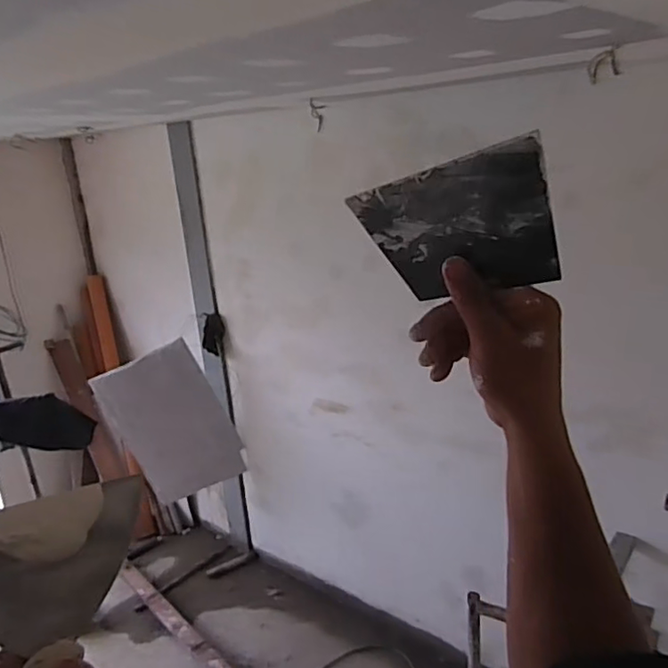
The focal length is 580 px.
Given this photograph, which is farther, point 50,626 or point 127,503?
point 127,503

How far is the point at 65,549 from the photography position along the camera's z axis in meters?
0.382

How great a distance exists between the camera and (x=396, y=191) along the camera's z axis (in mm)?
400

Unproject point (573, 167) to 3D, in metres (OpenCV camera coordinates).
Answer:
(0.806, -0.563, 1.941)

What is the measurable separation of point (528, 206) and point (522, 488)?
0.202 m

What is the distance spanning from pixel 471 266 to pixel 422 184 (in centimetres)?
6.5

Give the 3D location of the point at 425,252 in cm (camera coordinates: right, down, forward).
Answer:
(6.7, -6.0, 42.1)

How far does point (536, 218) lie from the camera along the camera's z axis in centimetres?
35.6

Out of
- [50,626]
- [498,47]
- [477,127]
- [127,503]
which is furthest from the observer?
[477,127]

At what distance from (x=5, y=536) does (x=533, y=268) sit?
383 millimetres

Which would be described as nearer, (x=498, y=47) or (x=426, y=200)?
(x=426, y=200)

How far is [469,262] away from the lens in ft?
1.308

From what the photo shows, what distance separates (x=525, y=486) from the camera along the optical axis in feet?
1.363

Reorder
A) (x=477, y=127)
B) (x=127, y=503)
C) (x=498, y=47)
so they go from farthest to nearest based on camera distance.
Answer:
(x=477, y=127), (x=498, y=47), (x=127, y=503)

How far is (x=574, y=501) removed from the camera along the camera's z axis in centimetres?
39.4

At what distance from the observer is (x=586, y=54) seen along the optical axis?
1.555 metres

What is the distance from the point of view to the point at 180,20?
5.248 ft

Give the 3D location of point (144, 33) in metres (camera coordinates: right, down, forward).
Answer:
(-0.529, -0.840, 1.609)

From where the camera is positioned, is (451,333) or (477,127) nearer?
(451,333)

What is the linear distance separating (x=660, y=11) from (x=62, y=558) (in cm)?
167.3

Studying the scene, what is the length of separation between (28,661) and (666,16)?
1.737 metres

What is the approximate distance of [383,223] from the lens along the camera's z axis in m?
0.431

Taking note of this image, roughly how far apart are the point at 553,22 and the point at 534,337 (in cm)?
128.1
